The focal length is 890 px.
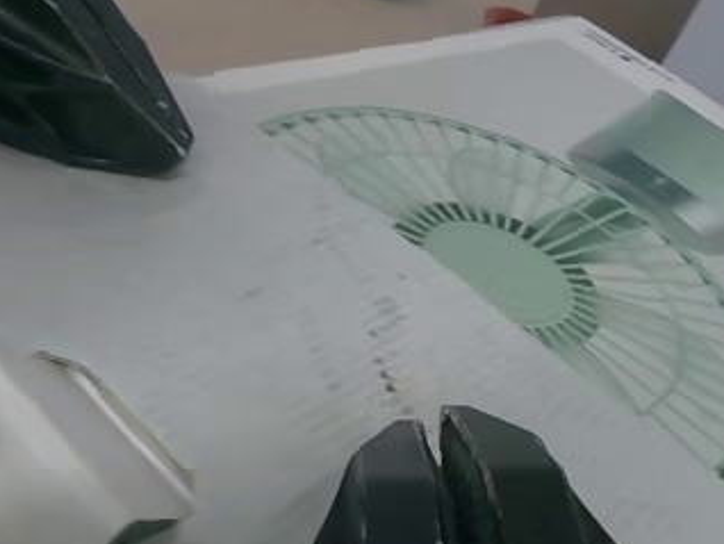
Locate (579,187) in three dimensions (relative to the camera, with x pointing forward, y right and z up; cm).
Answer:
(20.9, 4.9, 1.8)

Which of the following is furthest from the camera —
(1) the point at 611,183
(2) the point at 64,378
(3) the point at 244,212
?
(1) the point at 611,183

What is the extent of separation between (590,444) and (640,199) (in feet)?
0.320

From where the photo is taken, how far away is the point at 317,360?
5.10 inches

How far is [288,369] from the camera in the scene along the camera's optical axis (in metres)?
0.126

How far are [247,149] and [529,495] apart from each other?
0.116m

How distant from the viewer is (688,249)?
0.202 m

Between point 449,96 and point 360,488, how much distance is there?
0.162 m

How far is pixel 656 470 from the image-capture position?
0.435ft

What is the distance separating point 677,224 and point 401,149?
67mm

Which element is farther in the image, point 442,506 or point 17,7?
point 17,7

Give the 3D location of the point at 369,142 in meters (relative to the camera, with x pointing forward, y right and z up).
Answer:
(0.192, 0.002, 0.026)

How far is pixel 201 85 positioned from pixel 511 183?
2.71 inches

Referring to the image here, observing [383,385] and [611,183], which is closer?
[383,385]

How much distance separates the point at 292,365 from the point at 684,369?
0.078m

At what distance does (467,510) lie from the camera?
7.6 centimetres

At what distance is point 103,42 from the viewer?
14.0 cm

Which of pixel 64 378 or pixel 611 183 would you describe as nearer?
pixel 64 378

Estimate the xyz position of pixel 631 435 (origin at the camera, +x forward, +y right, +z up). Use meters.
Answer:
(0.138, 0.042, -0.026)

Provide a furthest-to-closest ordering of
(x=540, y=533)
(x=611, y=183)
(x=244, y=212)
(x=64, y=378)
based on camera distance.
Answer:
(x=611, y=183) → (x=244, y=212) → (x=64, y=378) → (x=540, y=533)

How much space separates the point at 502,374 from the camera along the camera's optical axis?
140mm

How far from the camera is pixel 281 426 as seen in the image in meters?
0.116

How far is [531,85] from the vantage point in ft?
0.807
